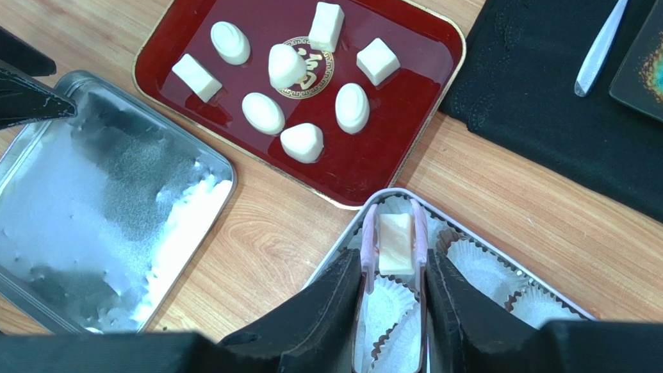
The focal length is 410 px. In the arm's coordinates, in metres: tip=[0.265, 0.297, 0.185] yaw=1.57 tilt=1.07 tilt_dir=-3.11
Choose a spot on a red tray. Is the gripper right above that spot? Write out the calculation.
Red tray: pixel (270, 9)
Going straight down, the gripper lands at: (408, 277)
Error right in the picture ≈ -0.114 m
Error up in the picture ≈ 0.227 m
Picture right, in the arm's axes = (cos(yaw), sin(yaw)) = (cos(1.57), sin(1.57)) = (0.001, 1.000)
Picture up, in the arm's axes = (-sin(yaw), cos(yaw)) = (-1.000, 0.001)
Move = error right * picture right + error up * picture up = -0.114 * (0.001, 1.000) + 0.227 * (-1.000, 0.001) = (-0.227, -0.114) m
Target = tip + move = (0.265, 0.297) + (-0.227, -0.114) = (0.038, 0.183) m
Length of the move = sqrt((-0.227)^2 + (-0.114)^2) = 0.254 m
Lined up (within 0.02 m)? 0.254 >= 0.02, so no
